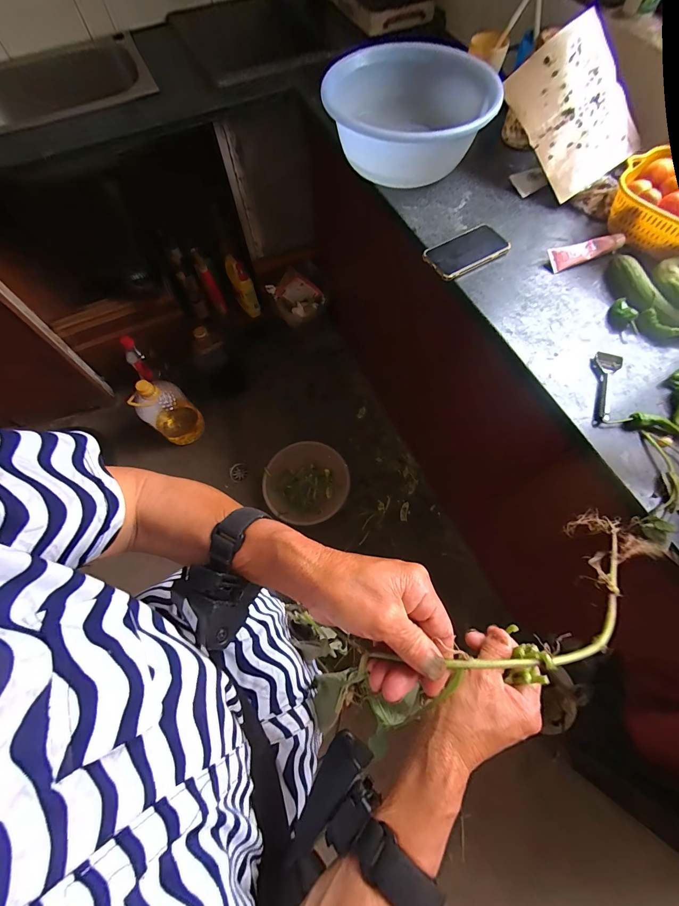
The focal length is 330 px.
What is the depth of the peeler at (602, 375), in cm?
49.2
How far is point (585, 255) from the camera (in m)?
0.57
